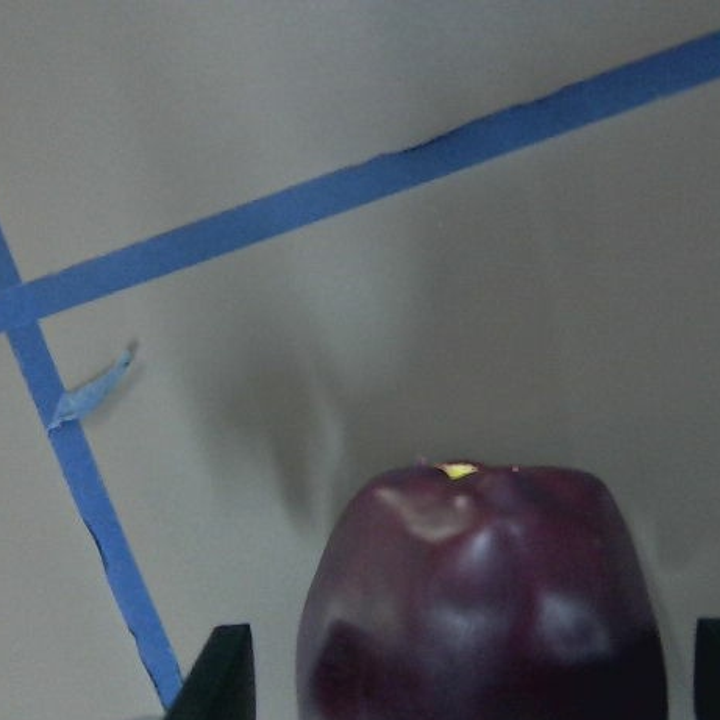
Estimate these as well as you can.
From what the wrist cam shows, up or down to be dead-on the dark maroon apple located at column 480, row 609?
(A) down (B) up

B

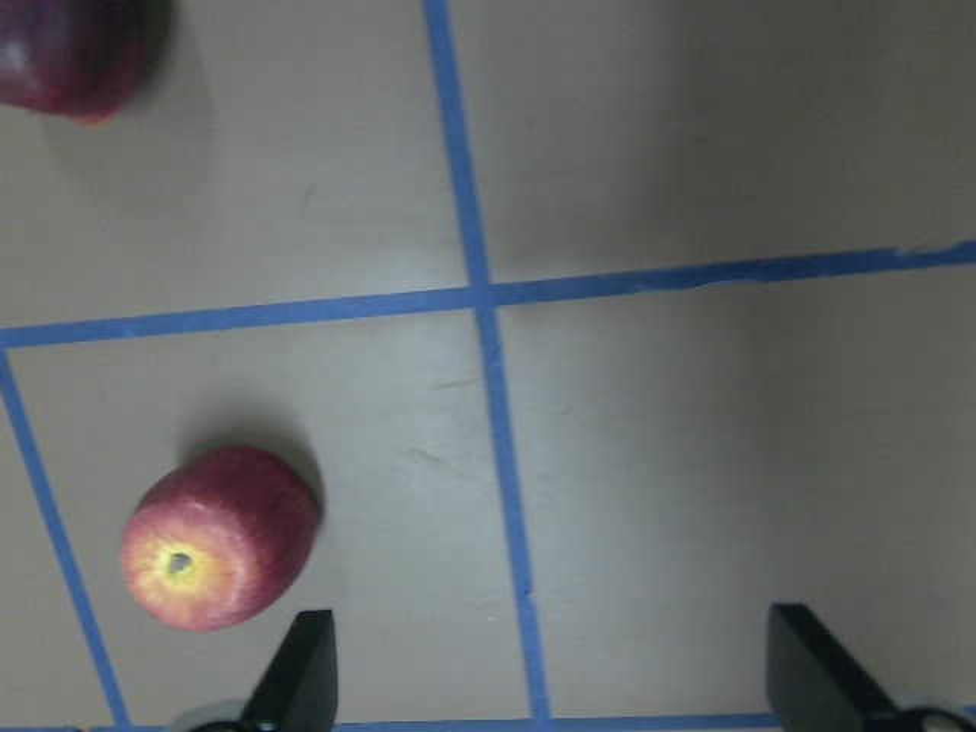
From what the wrist cam shows, up or down to be dead-on the maroon apple located at column 77, row 55?
(A) down (B) up

B

